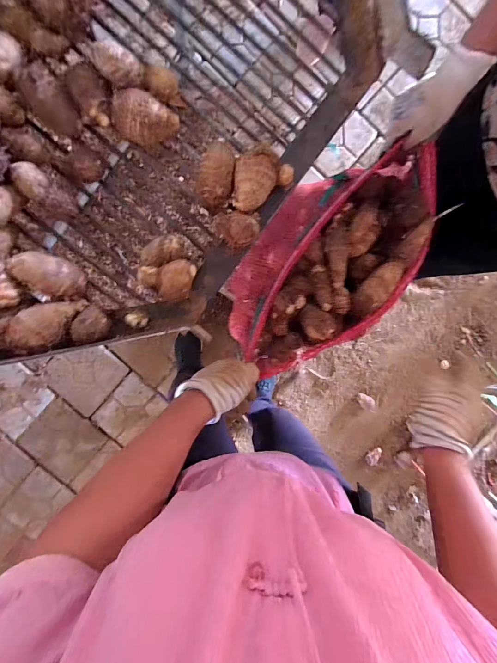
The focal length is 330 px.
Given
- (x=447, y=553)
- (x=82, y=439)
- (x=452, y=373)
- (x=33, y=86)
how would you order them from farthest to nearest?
(x=452, y=373) → (x=82, y=439) → (x=447, y=553) → (x=33, y=86)

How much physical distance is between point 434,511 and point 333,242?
378 millimetres

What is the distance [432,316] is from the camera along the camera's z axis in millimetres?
1330

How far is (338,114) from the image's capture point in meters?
0.387

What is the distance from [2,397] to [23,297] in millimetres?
1113

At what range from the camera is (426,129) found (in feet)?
1.441

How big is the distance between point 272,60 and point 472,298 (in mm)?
1307

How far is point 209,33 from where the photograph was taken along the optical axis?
0.379 metres

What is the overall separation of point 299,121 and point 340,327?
320 millimetres

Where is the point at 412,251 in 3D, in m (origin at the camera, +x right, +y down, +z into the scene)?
(0.246, -0.121, 0.489)

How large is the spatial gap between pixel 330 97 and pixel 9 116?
357mm

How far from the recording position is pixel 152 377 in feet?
4.087

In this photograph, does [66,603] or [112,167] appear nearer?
[66,603]

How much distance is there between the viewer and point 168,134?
0.361 metres

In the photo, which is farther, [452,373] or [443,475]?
[452,373]

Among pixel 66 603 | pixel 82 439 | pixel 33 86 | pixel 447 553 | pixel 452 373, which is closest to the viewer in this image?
pixel 66 603

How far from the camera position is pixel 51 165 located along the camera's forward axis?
36.1 cm

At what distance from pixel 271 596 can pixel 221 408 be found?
0.748 feet

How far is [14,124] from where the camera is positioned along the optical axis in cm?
35.4

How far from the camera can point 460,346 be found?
1360 millimetres

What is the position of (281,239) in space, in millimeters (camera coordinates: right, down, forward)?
(61, -172, 609)

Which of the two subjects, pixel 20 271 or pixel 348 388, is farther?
pixel 348 388

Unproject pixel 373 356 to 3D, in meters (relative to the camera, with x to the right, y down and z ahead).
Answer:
(0.504, 0.102, 1.311)
